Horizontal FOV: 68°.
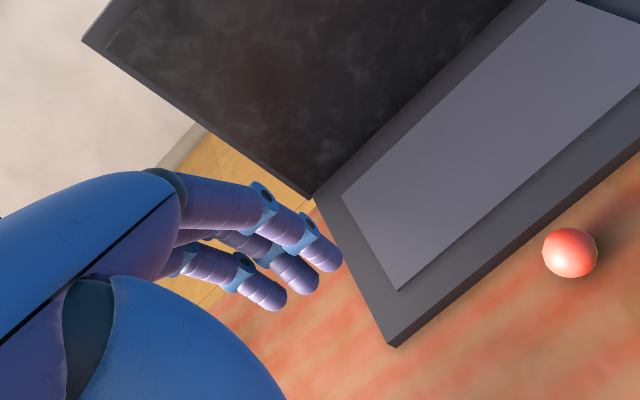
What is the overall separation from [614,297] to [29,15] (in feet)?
9.017

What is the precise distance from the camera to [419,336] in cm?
49.7

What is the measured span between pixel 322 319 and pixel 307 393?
0.290 feet

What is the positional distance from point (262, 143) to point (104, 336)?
0.555 metres

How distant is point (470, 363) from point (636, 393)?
13.3cm

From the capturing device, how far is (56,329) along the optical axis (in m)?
0.074

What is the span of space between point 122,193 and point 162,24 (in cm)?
45.3

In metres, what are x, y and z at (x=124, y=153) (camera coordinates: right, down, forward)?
(-1.196, -0.285, 2.905)

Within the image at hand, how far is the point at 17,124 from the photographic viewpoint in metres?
2.616

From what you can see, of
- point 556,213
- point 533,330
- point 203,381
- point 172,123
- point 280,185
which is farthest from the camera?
point 172,123

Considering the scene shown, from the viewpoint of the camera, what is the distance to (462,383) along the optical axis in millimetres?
444

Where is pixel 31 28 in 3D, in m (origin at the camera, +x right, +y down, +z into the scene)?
(-1.441, -0.857, 2.371)

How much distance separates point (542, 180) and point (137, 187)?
1.451ft

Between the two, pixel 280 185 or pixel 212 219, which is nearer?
pixel 212 219

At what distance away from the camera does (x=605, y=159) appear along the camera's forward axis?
1.432 feet

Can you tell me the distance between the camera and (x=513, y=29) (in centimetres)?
59.2

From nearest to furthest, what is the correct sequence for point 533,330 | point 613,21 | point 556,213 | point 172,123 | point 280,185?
1. point 533,330
2. point 556,213
3. point 613,21
4. point 280,185
5. point 172,123

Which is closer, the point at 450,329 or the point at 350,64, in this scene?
the point at 450,329

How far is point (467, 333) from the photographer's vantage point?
1.522 feet

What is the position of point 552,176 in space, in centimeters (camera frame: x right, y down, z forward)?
(22.7, -2.3, 46.3)

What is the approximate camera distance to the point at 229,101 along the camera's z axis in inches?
22.67

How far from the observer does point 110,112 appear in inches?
107.62

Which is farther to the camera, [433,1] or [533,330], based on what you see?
[433,1]
